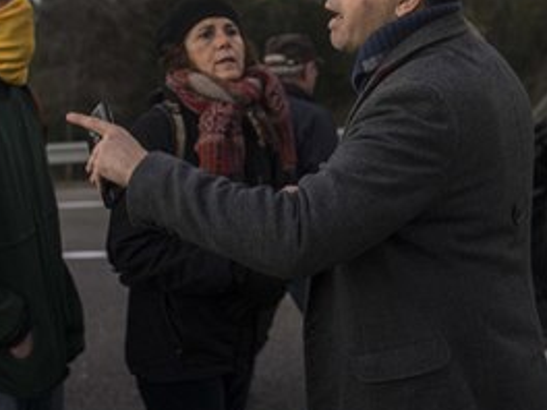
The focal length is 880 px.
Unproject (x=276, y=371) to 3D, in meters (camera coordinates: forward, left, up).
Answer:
(4.70, -0.02, -0.89)

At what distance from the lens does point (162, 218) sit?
1.73 m

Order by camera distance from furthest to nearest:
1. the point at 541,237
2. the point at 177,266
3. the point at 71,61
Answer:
the point at 71,61, the point at 541,237, the point at 177,266

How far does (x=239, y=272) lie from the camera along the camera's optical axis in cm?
240

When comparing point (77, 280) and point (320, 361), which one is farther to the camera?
point (77, 280)

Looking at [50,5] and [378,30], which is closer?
[378,30]

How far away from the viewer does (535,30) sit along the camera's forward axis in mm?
15214

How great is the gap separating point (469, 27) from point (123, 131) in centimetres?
76

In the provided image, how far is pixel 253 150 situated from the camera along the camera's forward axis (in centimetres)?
265

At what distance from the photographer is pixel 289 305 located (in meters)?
5.85

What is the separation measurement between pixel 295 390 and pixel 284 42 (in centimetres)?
176

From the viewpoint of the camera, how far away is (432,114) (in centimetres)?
163

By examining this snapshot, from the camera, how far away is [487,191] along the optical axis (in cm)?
173

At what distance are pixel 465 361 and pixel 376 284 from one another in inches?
9.4

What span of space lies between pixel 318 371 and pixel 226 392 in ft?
2.54

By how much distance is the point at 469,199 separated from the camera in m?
1.72

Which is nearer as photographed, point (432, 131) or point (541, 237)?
point (432, 131)

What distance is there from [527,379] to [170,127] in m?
1.23

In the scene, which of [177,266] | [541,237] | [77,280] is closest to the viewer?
[177,266]

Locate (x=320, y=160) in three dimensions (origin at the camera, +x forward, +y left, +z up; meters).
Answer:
(3.47, -0.18, 0.18)

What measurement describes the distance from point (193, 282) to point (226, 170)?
327 mm

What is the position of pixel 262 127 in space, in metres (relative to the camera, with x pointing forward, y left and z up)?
(2.68, 0.03, 0.24)

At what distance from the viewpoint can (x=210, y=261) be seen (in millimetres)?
2365
